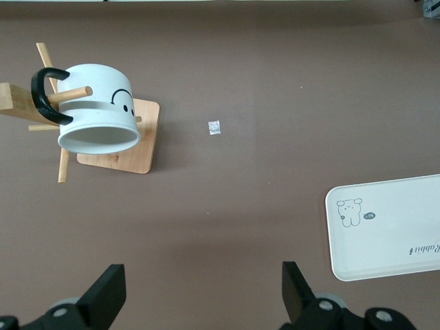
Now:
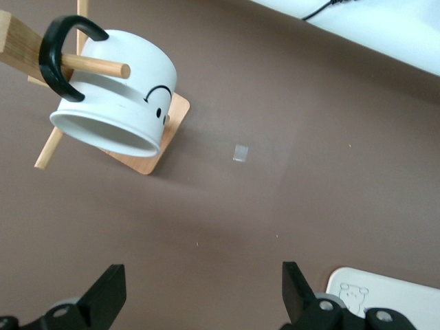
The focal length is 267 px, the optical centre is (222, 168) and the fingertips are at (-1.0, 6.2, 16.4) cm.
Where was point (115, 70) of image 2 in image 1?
[82, 92]
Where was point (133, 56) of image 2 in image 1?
[91, 79]
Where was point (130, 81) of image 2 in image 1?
[96, 96]
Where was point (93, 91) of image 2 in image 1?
[76, 112]
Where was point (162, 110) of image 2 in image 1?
[127, 106]
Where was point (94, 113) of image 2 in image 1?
[83, 124]
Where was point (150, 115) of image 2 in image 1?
[120, 111]
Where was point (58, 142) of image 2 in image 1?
[67, 161]
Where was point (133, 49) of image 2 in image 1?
[89, 74]
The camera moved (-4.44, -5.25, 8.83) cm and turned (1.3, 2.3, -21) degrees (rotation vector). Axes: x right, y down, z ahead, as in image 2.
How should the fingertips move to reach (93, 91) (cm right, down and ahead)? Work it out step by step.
In image 1: (76, 112)
Lens distortion: small
With the camera's turn undone = (76, 112) rotated by (-1.3, -2.3, 21) degrees = (92, 66)
Shift in y = 66 − 91 = -25 px
Pixels from centre = 66 − 168 = -102 px
Depth = (focal length × move down − pixels from centre × move ahead) / shift = (267 × (-5.25) − (-102) × 8.83) / (-25) = (-1401.75 − (-900.66)) / (-25) = -501.09 / (-25) = 20.0 cm
Right of the camera = (x − centre x) × depth / focal length = (93 − 222) × 20.0 / 267 = -9.7 cm
Down from the camera = (y − centre y) × depth / focal length = (91 − 168) × 20.0 / 267 = -5.8 cm
From the fingertips = (right, down, depth) − fingertips = (-9.7, -5.8, 20.0) − (-1.0, 6.2, 16.4) = (-8.7, -12.0, 3.6) cm
Would the fingertips close on that exact spot? no
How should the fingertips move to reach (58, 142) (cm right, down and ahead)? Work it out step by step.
In image 1: (67, 161)
Lens distortion: small
With the camera's turn undone = (67, 161) rotated by (-1.3, -2.3, 21) degrees = (65, 109)
Shift in y = 109 − 142 = -33 px
Pixels from centre = 109 − 168 = -59 px
Depth = (focal length × move down − pixels from centre × move ahead) / shift = (267 × (-5.25) − (-59) × 8.83) / (-33) = (-1401.75 − (-520.97)) / (-33) = -880.78 / (-33) = 26.7 cm
Right of the camera ≈ -16.6 cm
Down from the camera ≈ -2.6 cm
From the fingertips = (right, down, depth) − fingertips = (-16.6, -2.6, 26.7) − (-1.0, 6.2, 16.4) = (-15.6, -8.8, 10.3) cm
Would the fingertips close on that exact spot? no
